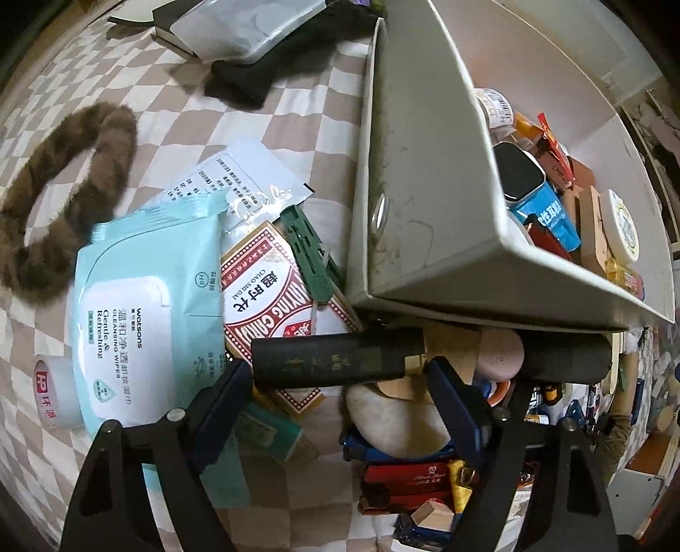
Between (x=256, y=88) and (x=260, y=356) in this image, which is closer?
(x=260, y=356)

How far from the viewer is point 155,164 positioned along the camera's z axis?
128 millimetres

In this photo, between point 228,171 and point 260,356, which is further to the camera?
point 228,171

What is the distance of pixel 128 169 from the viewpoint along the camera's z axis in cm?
12.3

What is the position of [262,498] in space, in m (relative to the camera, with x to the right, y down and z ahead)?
(-0.043, 0.118, 0.109)

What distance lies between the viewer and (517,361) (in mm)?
117

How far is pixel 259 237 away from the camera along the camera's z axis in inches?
4.95

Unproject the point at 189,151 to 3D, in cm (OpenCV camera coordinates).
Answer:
(-9.9, -9.3, 13.5)

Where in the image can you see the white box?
(425, 191)

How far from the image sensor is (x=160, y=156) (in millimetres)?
130

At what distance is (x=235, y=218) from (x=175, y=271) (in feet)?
0.14

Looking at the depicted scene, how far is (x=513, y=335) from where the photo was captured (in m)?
0.12

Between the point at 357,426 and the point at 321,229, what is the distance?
104mm

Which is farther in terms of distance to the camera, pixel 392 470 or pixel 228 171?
pixel 228 171

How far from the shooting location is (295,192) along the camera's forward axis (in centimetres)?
14.4

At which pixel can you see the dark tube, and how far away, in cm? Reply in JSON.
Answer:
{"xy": [335, 354], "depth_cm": 10.7}

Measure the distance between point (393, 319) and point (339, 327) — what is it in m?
0.03

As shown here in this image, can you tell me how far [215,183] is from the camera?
135mm

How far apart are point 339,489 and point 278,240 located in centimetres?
14.3
